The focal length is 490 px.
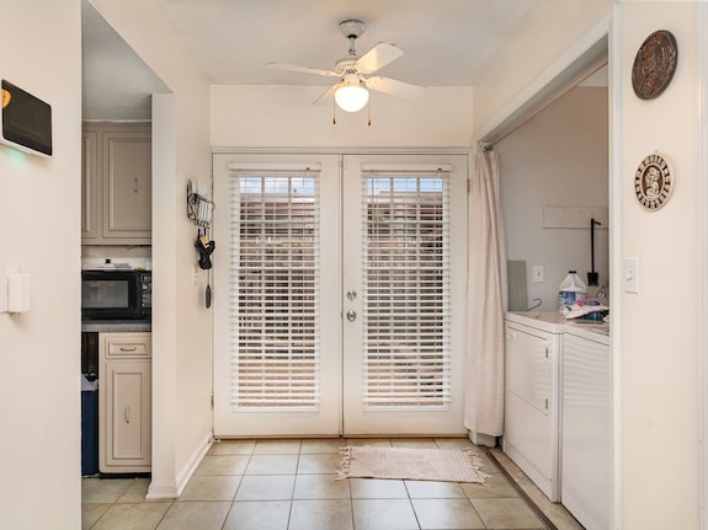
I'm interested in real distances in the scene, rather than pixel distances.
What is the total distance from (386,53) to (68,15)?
1247 millimetres

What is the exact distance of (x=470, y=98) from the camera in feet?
12.2

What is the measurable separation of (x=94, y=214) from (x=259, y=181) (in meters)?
1.14

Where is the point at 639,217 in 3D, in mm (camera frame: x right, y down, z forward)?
(949, -159, 1659)

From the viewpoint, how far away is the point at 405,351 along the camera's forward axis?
368 cm

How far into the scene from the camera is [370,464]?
320 cm

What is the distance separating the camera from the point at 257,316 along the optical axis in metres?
3.63

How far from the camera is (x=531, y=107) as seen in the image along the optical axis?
8.97ft

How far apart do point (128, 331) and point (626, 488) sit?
8.54ft

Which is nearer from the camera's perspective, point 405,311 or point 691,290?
point 691,290

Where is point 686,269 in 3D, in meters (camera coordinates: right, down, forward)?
(0.96, 0.01, 1.44)

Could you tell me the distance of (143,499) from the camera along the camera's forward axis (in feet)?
8.95

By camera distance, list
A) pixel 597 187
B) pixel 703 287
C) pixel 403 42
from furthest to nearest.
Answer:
pixel 597 187, pixel 403 42, pixel 703 287

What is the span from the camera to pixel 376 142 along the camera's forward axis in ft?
12.0

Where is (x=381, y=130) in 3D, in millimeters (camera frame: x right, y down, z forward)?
(200, -997, 3667)

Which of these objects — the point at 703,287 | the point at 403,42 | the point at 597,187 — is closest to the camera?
the point at 703,287

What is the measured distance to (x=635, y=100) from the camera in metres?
1.67

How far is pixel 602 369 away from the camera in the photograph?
7.26 feet

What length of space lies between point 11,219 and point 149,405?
6.33ft

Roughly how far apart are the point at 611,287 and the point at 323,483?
1.99 meters

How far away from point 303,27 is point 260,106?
3.31 feet

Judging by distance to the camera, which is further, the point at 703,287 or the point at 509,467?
the point at 509,467
